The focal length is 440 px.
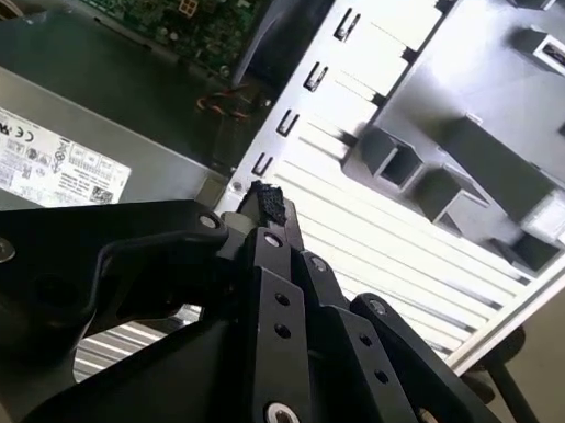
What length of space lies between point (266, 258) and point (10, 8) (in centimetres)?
30.3

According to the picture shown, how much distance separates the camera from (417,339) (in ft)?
0.360

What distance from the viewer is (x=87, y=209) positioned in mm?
88

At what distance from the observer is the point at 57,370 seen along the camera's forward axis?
0.214 ft

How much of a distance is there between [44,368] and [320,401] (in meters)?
0.048

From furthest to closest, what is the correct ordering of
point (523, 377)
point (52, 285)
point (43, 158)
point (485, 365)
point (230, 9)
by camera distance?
1. point (523, 377)
2. point (485, 365)
3. point (230, 9)
4. point (43, 158)
5. point (52, 285)

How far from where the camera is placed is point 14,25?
0.227 metres

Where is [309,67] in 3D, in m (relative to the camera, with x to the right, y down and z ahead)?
(0.011, -0.058, 0.177)

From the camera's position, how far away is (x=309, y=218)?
409 millimetres

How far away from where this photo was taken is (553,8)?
325mm

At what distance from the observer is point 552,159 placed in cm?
38.5

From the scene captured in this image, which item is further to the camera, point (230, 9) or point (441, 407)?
point (230, 9)

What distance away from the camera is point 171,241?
9.5 cm

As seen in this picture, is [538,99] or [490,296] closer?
[538,99]

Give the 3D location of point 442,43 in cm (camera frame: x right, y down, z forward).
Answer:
(11.9, -12.6, 33.6)

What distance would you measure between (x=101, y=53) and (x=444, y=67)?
25.0 centimetres

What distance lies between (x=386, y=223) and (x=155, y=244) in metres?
0.349

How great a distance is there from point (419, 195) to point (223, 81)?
197mm

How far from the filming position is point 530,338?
66.07 inches

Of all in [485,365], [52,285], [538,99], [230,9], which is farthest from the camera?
[485,365]

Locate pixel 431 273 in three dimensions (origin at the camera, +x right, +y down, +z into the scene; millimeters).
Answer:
(152, 64, 452)

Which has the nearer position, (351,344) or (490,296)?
(351,344)

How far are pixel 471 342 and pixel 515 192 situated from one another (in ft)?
0.977
